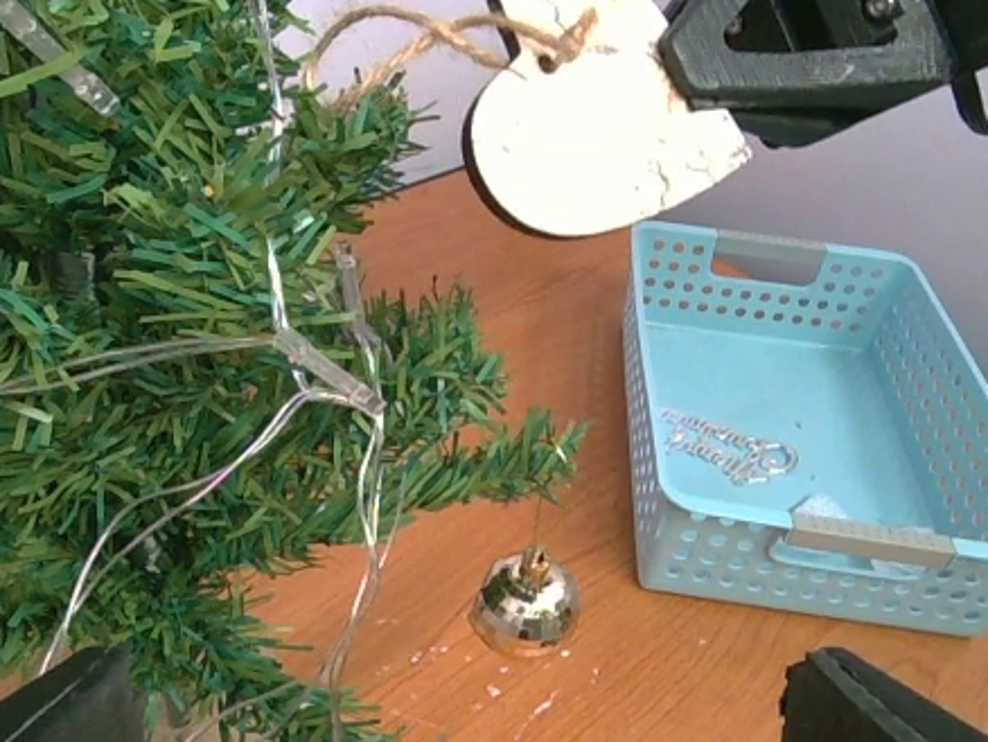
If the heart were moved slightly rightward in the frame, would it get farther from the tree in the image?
yes
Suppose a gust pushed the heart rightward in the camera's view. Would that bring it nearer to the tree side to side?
no
